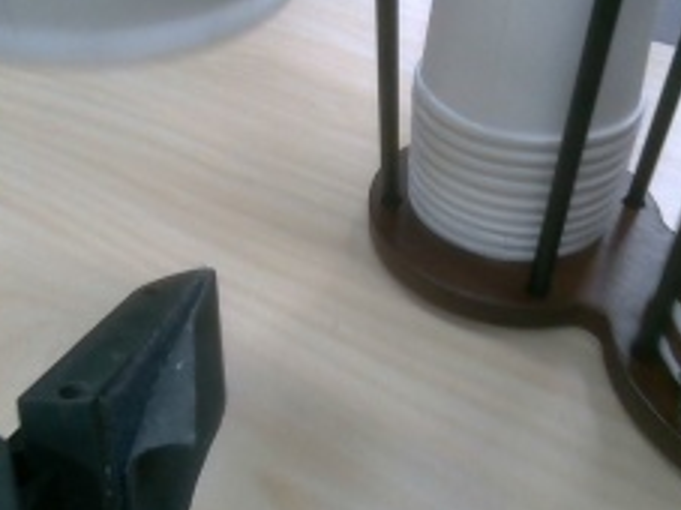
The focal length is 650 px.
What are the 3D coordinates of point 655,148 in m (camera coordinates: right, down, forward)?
(0.108, -0.037, 0.215)

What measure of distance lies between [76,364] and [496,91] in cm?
14.1

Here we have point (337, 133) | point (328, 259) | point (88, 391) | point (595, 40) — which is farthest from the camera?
point (337, 133)

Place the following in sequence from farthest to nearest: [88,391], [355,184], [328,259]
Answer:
[355,184] → [328,259] → [88,391]

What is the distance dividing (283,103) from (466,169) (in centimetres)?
14.3

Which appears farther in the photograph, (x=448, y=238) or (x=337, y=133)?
(x=337, y=133)

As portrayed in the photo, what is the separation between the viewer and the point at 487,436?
0.584 ft

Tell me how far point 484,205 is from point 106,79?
21.9 centimetres

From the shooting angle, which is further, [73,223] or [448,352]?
[73,223]

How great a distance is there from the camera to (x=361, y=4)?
407mm

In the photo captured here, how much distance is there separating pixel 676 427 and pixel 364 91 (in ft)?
0.718

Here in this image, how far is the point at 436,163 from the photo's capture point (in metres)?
0.205

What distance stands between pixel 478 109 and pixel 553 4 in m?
0.035

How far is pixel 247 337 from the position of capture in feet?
0.683

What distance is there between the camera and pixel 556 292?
0.663 ft

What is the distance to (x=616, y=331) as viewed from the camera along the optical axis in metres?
0.190

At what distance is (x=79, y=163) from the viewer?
280mm

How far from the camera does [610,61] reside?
0.169 m

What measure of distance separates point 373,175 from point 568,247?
92 millimetres

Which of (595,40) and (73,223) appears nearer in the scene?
(595,40)

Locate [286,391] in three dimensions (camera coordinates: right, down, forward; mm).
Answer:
(-15, 40, 192)

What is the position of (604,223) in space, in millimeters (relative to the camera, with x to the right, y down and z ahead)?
(90, -11, 214)

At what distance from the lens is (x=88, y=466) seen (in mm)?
65
